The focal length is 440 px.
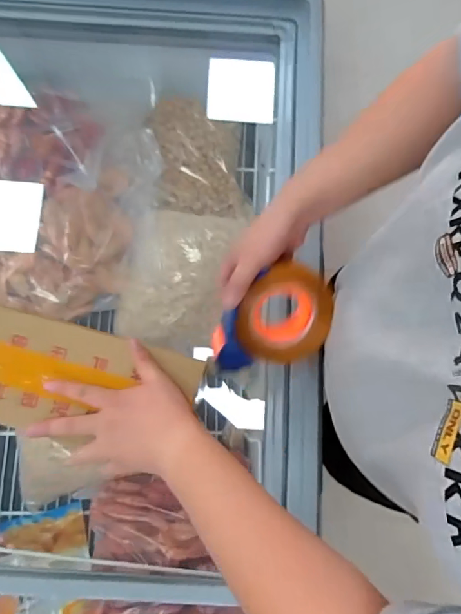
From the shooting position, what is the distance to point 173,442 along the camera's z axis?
0.423 metres

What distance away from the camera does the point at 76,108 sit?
85.6cm

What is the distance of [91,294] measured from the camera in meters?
0.812

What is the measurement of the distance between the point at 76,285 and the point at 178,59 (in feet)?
1.598

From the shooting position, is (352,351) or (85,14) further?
(85,14)

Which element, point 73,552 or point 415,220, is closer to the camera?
point 415,220

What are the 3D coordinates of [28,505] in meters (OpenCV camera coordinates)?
(-0.379, 0.371, 0.840)

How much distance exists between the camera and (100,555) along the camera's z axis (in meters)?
0.757

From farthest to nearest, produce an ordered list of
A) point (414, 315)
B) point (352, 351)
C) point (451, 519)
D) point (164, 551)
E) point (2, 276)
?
1. point (2, 276)
2. point (164, 551)
3. point (352, 351)
4. point (414, 315)
5. point (451, 519)

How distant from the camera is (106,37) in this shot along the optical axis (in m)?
0.811

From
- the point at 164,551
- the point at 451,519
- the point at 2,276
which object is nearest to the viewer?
the point at 451,519

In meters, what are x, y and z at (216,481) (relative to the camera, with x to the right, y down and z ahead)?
(-0.012, 0.153, 0.396)

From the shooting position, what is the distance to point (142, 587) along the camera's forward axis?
62.3 cm

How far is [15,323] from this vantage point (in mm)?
515

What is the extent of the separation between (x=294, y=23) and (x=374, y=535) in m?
0.946

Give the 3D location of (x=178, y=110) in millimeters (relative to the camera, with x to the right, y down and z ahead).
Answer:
(-108, -407, 904)

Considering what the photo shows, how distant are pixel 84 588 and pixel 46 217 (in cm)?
61.1

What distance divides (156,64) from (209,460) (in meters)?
0.791

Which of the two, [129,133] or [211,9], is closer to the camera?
[211,9]

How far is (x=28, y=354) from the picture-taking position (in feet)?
1.699

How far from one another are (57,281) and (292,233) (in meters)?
0.496

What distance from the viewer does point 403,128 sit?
45.0cm

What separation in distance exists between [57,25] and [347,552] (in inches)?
43.37
